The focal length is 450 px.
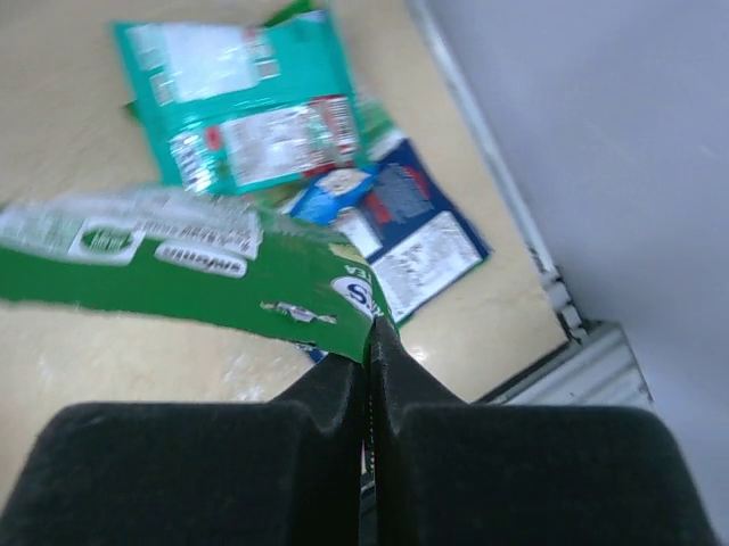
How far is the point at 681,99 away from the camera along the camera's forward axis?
0.291m

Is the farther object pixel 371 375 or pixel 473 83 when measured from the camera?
pixel 473 83

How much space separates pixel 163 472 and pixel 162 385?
40.1cm

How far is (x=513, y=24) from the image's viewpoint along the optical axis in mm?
385

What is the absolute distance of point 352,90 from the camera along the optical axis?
0.365m

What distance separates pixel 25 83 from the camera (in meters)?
0.358

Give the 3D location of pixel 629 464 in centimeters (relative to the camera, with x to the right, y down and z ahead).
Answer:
(1.8, 1.3, 3.1)

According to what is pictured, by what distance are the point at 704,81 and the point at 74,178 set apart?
0.464 m

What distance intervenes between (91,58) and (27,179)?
113 mm

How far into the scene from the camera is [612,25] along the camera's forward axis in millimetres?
306

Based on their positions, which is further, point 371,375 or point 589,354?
point 589,354

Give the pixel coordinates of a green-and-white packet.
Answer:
(194,262)

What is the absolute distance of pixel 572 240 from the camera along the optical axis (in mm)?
467

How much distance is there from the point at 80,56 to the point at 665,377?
2.019 ft

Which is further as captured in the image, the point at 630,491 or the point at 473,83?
the point at 473,83

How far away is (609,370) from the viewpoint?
478mm

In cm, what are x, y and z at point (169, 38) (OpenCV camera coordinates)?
(-14.5, -17.3, 31.7)

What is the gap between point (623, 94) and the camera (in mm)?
328
